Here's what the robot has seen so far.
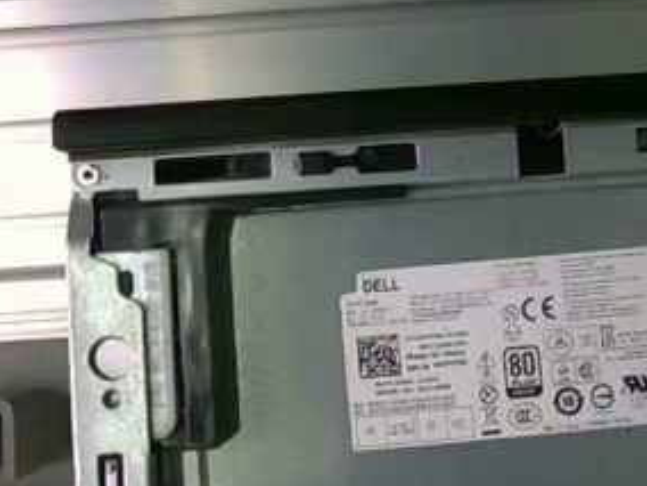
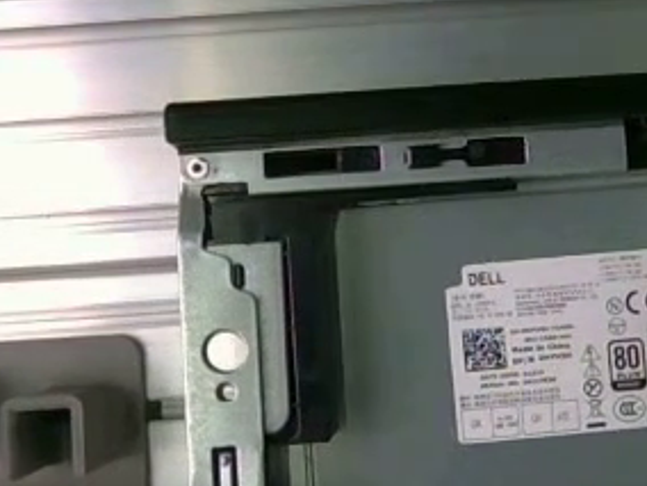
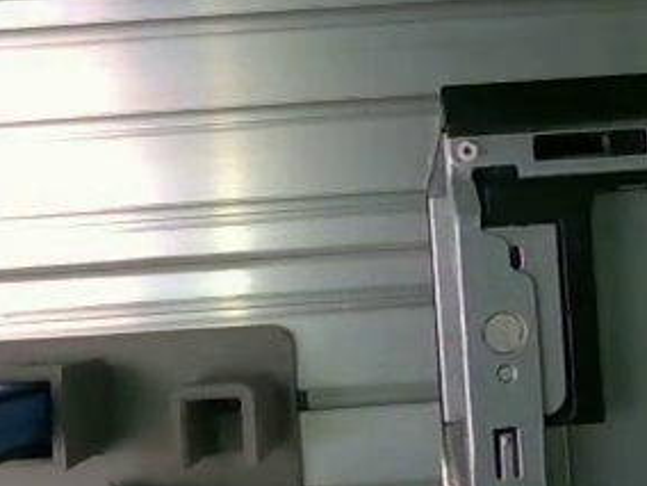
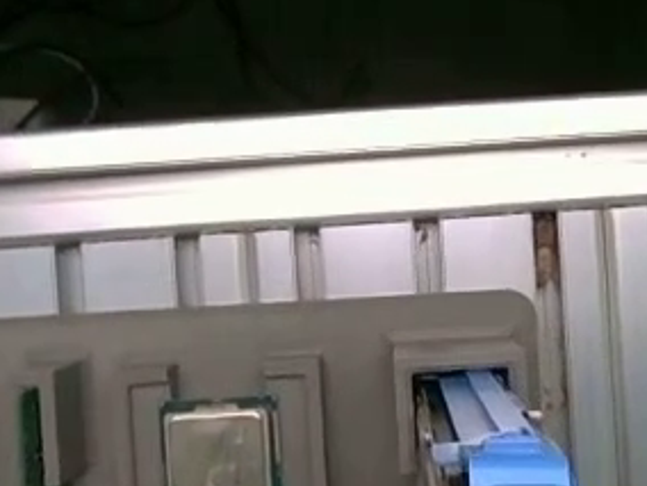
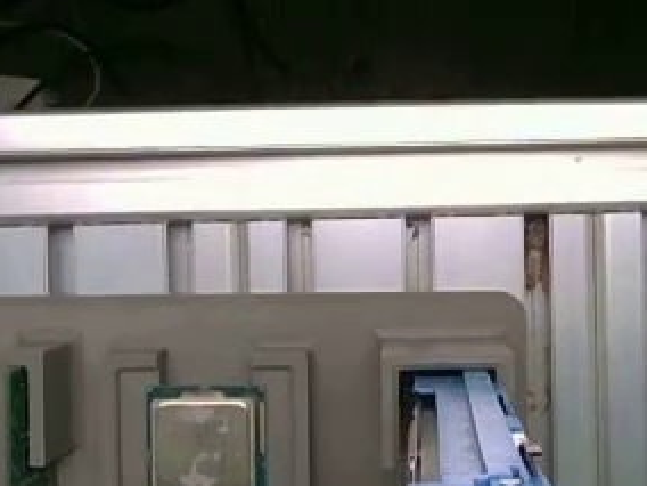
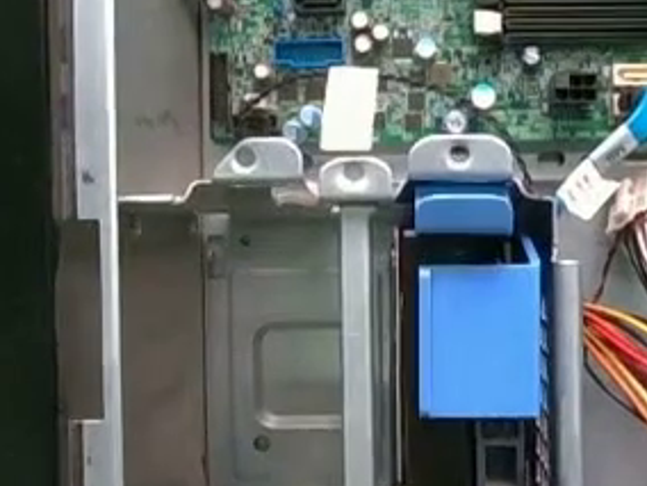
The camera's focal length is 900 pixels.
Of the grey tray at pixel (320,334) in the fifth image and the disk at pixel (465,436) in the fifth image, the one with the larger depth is the grey tray.
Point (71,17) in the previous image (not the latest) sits 116 cm from the camera.
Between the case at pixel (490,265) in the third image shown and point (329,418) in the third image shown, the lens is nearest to the case at pixel (490,265) in the third image shown.
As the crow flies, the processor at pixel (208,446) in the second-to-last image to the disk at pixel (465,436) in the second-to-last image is 12 cm.
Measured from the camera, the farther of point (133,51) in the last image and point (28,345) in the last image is point (133,51) in the last image.
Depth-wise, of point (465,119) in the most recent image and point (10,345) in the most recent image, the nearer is point (10,345) in the most recent image.
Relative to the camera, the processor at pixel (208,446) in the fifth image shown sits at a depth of 29 cm.
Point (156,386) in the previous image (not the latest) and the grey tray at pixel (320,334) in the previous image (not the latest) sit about 5 cm from each other.
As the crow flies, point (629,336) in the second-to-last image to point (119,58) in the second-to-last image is 97 cm.
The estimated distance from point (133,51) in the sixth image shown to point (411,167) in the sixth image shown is 11 cm.
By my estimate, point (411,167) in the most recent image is 15 cm from the camera.
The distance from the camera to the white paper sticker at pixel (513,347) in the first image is 21 cm.
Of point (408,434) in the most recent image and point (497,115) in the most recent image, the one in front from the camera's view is point (408,434) in the most recent image.
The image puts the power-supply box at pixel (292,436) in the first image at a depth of 22 cm.
